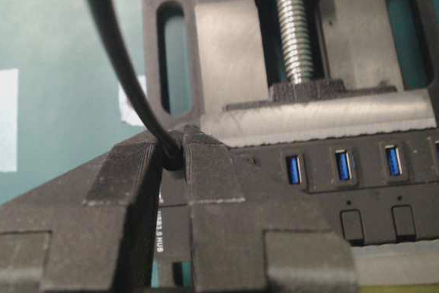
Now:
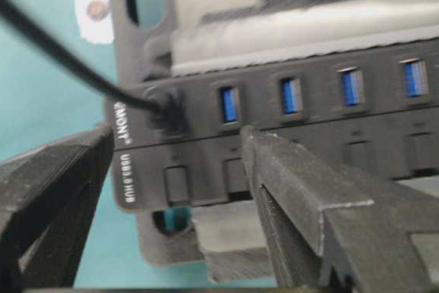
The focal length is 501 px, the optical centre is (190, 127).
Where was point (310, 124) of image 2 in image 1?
[311, 194]
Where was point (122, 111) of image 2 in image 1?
hidden
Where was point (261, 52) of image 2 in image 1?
[271, 134]
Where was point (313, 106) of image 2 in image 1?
[313, 179]
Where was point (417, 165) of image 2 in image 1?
[400, 231]
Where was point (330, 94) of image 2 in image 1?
[326, 170]
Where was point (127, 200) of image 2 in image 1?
[158, 249]
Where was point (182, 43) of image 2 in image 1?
[209, 124]
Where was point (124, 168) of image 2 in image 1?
[157, 222]
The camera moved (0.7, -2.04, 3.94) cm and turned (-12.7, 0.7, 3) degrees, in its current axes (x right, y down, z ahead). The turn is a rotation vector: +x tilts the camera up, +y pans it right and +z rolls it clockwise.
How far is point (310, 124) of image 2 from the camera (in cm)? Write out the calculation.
In image 1: (311, 194)
Lens distortion: small
Corrected for the turn = (311, 194) rotated by (12.7, -0.7, -3) degrees = (305, 76)
Shift in y = 76 − 124 = -48 px
Pixels from centre = 76 − 127 = -51 px
Depth = (focal length × move down − pixels from centre × move ahead) / shift = (501 × (-2.04) − (-51) × 3.94) / (-48) = (-1022.04 − (-200.94)) / (-48) = -821.1 / (-48) = 17.1 cm
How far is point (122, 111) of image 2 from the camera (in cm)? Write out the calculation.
In image 1: hidden, so can't triangulate
Depth ≈ 17.6 cm
